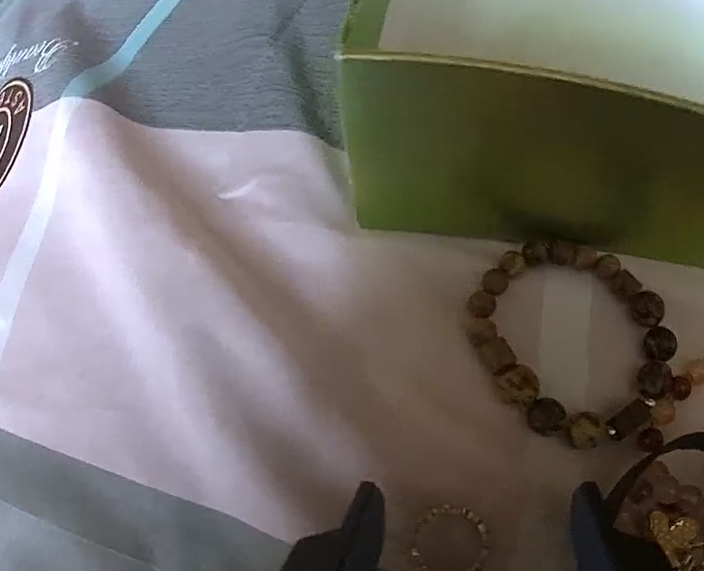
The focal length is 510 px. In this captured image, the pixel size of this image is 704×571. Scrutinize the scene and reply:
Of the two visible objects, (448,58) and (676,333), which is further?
(676,333)

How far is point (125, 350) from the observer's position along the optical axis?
153 mm

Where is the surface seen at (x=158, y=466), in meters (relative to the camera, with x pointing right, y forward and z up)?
(-0.060, 0.138, -0.050)

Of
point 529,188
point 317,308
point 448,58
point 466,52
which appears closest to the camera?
point 448,58

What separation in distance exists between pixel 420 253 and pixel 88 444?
0.121 m

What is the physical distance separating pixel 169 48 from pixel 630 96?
0.201m

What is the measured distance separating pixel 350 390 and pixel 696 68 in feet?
0.688

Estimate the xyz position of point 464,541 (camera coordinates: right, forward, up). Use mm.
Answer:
(28, 121, -67)

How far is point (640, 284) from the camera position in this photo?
0.141m

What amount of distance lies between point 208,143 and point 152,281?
0.189 feet

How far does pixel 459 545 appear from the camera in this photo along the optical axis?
121mm

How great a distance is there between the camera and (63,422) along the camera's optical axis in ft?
0.482

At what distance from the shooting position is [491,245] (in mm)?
155

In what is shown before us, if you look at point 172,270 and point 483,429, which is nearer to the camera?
point 483,429

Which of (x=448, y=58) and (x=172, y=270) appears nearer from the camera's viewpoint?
(x=448, y=58)

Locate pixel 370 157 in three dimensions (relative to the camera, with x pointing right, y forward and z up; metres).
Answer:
(0.004, 0.127, 0.032)

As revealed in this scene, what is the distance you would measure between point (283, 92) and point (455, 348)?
118mm

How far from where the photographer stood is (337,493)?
0.425ft

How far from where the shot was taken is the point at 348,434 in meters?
0.136

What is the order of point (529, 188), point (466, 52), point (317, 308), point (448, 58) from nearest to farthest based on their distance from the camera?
point (448, 58)
point (529, 188)
point (317, 308)
point (466, 52)

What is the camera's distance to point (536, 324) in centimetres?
14.3

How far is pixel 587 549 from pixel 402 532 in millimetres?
52

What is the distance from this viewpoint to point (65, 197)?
17.9 cm
